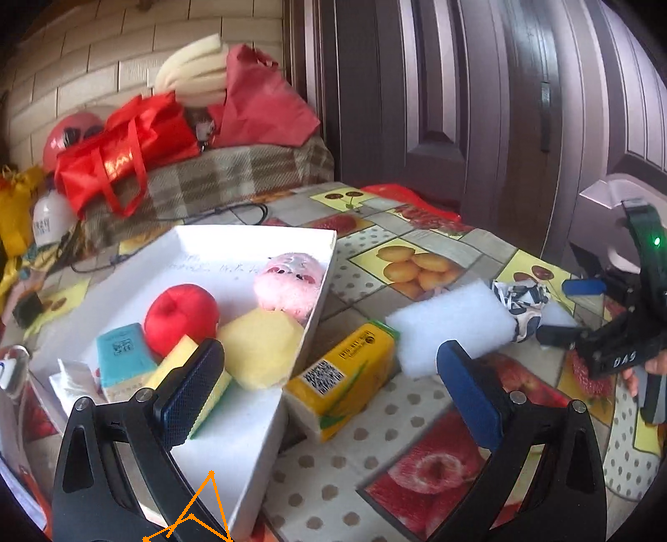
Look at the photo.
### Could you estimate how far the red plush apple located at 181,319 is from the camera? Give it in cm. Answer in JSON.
{"estimate_cm": 15.9}

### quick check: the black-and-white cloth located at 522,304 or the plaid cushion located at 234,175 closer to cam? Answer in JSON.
{"estimate": "black-and-white cloth"}

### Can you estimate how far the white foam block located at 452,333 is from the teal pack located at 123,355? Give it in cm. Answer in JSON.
{"estimate_cm": 24.0}

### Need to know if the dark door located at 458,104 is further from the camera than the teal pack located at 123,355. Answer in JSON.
{"estimate": true}

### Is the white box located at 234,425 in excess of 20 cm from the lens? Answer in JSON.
{"estimate": false}

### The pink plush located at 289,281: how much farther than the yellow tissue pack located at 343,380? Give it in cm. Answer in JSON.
{"estimate_cm": 8.9}

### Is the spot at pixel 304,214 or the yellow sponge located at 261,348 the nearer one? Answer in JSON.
{"estimate": "yellow sponge located at 261,348"}

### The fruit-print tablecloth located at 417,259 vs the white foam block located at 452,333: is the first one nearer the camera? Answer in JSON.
{"estimate": false}

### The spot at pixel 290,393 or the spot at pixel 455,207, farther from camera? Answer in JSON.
{"estimate": "spot at pixel 455,207"}

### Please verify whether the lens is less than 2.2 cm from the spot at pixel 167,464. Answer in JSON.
{"estimate": false}

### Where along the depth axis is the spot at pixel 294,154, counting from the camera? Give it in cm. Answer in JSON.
{"estimate_cm": 62.9}

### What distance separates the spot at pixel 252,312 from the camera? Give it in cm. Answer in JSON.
{"estimate_cm": 19.5}

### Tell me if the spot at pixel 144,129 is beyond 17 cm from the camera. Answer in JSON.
{"estimate": true}

